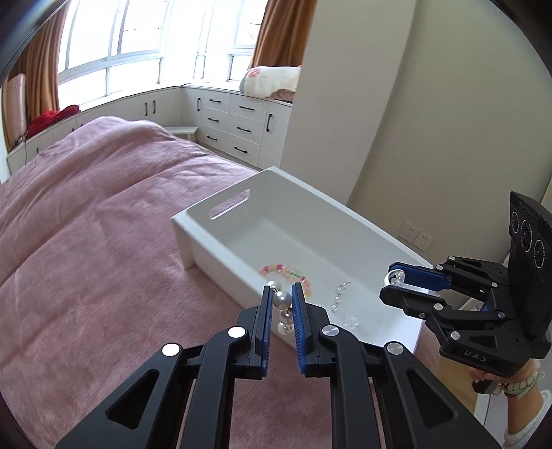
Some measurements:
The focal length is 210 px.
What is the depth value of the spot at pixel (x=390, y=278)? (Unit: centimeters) 16.3cm
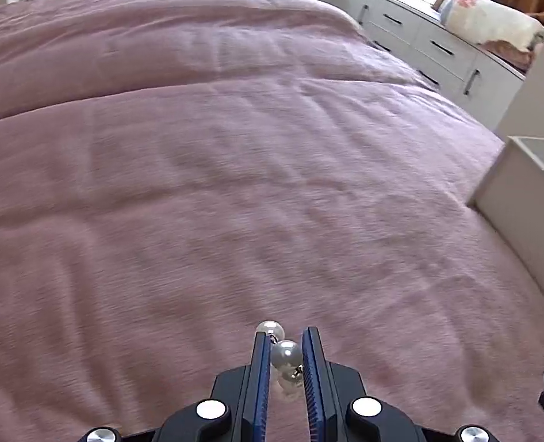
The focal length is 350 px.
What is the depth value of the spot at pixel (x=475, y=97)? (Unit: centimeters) 127.2cm
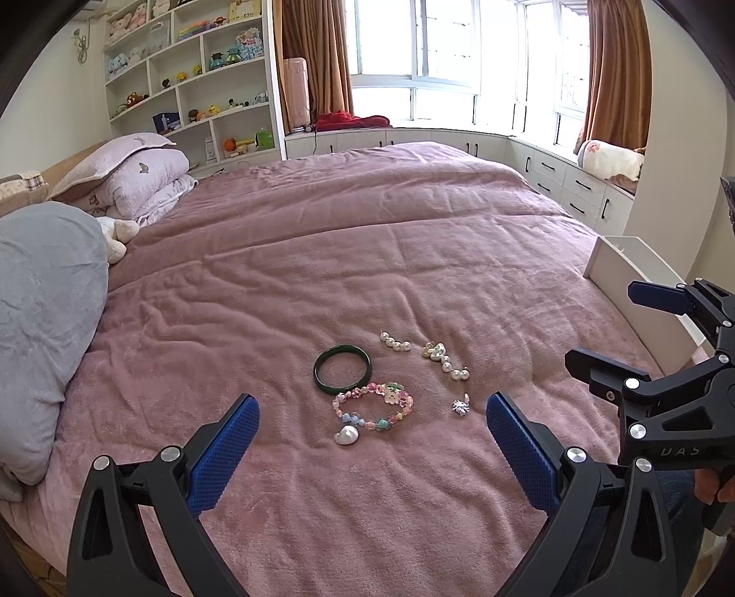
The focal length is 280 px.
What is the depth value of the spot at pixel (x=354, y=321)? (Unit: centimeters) 40.7cm
